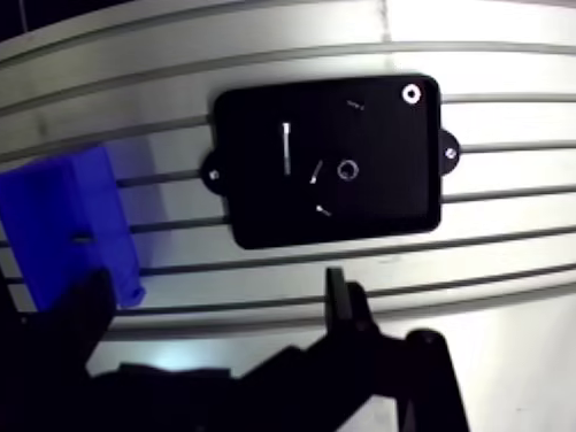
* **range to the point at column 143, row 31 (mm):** 363
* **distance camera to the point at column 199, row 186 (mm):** 418
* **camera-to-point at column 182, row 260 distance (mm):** 447
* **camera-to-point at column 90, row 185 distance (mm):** 359
